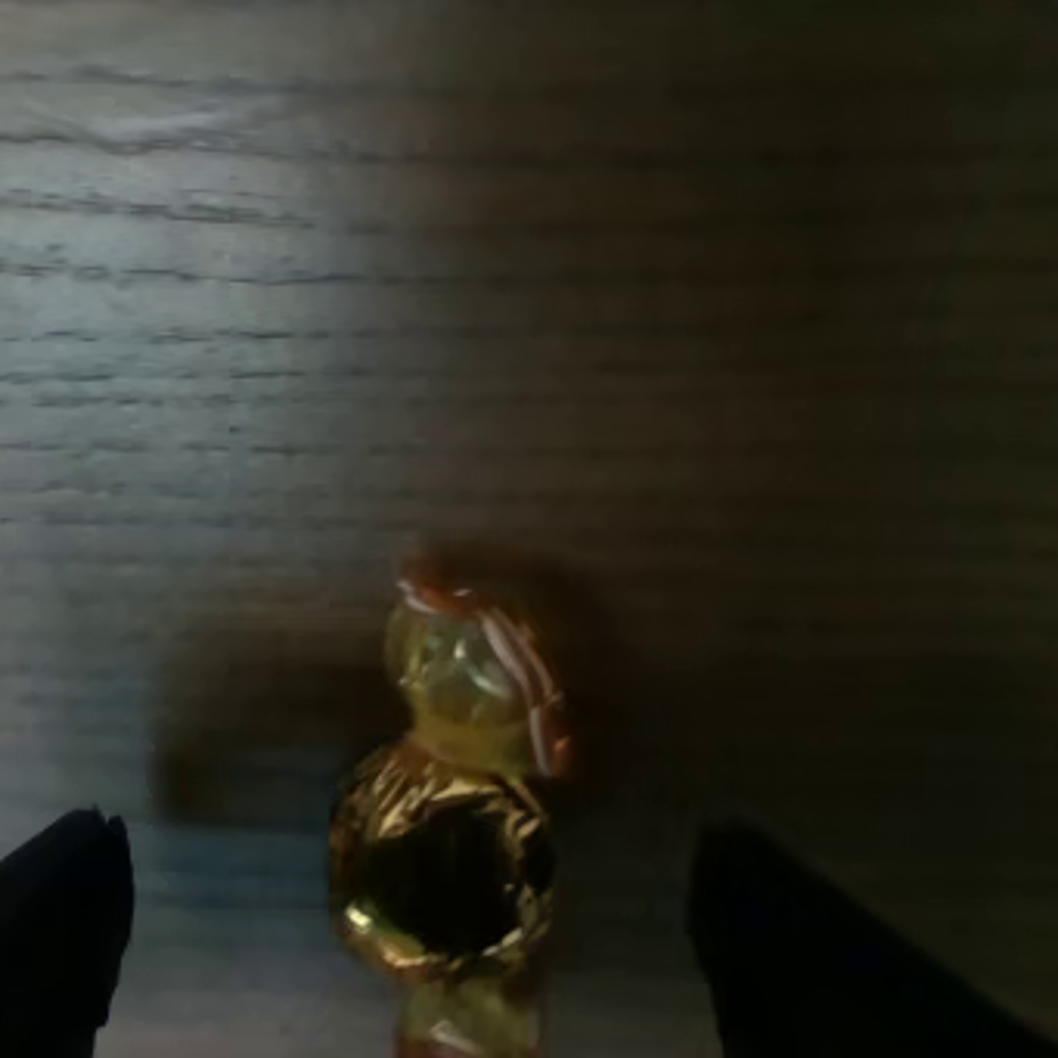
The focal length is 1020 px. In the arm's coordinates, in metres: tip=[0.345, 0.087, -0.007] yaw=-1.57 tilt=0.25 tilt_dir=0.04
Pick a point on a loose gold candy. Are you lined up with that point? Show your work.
Loose gold candy: at (445, 836)
Going straight down, the gripper lands at: (426, 821)
Gap right in the picture ~ 0.002 m
Gap up in the picture ~ 0.002 m
Picture right, in the arm's axes = (cos(yaw), sin(yaw)) = (cos(-1.57), sin(-1.57)) = (0.001, -1.000)
Picture up, in the arm's axes = (-sin(yaw), cos(yaw)) = (1.000, 0.001)
Move = gap right * picture right + gap up * picture up = 0.002 * (0.001, -1.000) + 0.002 * (1.000, 0.001) = (0.002, -0.002) m
Goal = tip + move = (0.345, 0.087) + (0.002, -0.002) = (0.347, 0.085) m
Distance to move = sqrt(0.002**2 + (-0.002)**2) = 0.003 m
Lined up (within 0.02 m)? 0.003 < 0.02, so yes
